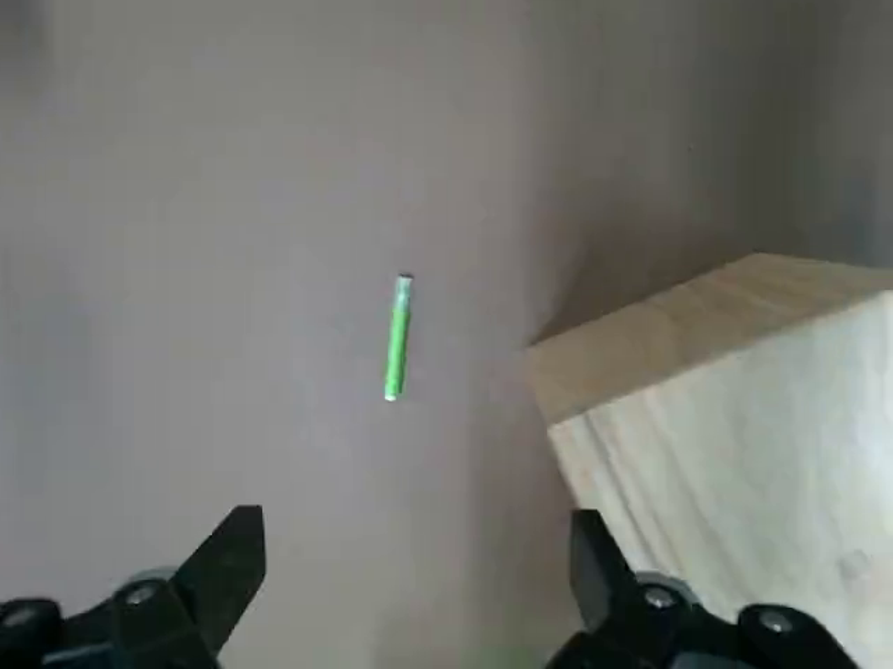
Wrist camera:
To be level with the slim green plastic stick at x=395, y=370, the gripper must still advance 41.7 centimetres.
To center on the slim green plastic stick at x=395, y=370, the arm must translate left.
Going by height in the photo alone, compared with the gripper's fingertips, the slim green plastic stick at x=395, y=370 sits higher.
